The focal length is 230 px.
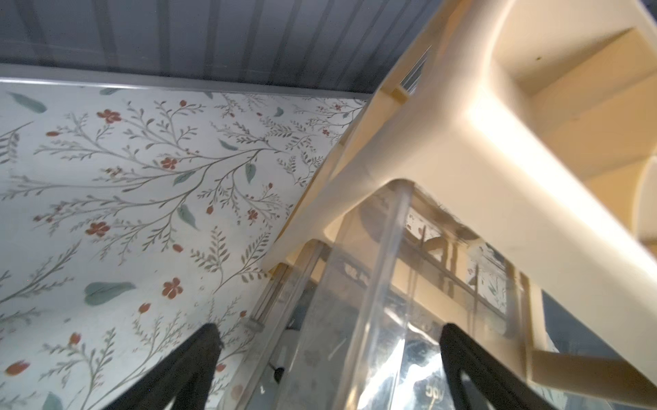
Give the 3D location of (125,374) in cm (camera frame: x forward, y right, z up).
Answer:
(17.6, -15.5, -12.2)

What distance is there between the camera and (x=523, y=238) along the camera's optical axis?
8.2 centimetres

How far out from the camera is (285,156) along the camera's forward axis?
1.165 feet

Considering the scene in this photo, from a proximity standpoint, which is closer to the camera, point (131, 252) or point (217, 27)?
point (131, 252)

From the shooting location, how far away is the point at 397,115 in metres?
0.080

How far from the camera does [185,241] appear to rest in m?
0.236

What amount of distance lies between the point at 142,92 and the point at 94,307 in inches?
9.16

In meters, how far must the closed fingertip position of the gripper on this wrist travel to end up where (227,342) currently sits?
0.170

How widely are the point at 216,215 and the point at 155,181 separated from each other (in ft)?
0.225

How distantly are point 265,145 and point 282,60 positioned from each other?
17.0 cm

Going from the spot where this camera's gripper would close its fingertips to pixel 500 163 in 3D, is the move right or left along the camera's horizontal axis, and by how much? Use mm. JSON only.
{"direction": "right", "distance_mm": 48}

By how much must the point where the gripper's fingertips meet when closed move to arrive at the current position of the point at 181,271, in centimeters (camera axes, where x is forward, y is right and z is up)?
(12.8, -14.2, -1.0)

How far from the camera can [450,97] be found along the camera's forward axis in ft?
0.203

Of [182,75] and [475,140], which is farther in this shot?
[182,75]

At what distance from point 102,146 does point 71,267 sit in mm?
117

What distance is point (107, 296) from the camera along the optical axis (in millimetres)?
190

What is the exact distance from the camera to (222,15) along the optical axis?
30.6cm

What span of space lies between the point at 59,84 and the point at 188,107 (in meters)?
0.115

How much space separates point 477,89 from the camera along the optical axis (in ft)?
0.199

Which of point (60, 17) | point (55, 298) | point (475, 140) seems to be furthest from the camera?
point (60, 17)

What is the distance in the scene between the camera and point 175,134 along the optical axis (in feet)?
0.922

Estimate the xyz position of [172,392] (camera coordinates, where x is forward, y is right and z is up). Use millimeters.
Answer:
(69, -47, -53)

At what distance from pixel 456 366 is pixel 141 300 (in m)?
0.240

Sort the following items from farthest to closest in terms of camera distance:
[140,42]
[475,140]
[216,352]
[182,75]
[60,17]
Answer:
[182,75]
[140,42]
[60,17]
[216,352]
[475,140]

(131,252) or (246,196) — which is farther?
(246,196)

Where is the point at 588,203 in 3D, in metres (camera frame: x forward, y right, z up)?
(0.074, 0.083, 0.000)

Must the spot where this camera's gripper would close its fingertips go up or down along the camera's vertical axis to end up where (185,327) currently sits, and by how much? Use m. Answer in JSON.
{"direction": "down", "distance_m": 0.053}
